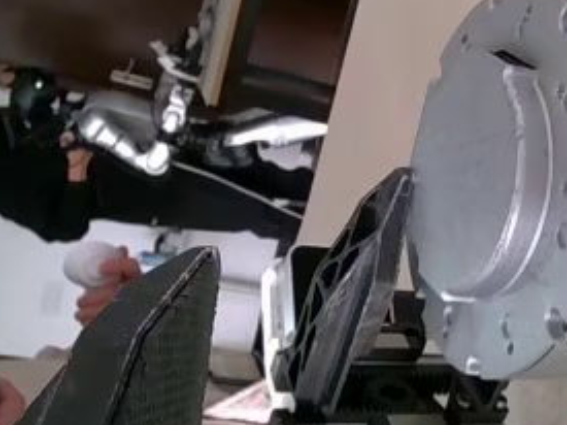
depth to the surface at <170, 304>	9.0 centimeters
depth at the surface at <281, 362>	24.2 centimeters
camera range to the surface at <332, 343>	22.2 centimeters
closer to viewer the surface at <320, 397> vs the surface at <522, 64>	the surface at <522, 64>
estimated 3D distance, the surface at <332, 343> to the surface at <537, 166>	9.3 centimeters
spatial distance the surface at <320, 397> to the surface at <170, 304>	14.5 centimeters
